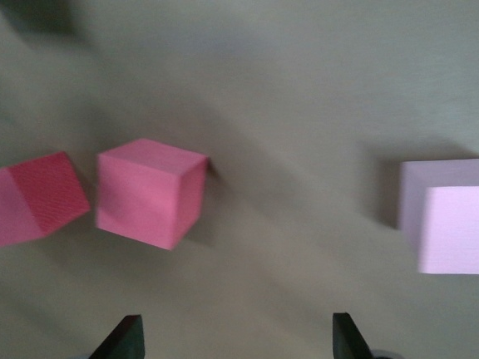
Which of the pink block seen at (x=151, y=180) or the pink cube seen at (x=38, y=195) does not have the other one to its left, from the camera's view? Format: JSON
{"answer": "the pink cube"}

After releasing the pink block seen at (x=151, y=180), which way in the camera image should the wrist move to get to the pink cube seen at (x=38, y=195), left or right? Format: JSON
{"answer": "left"}

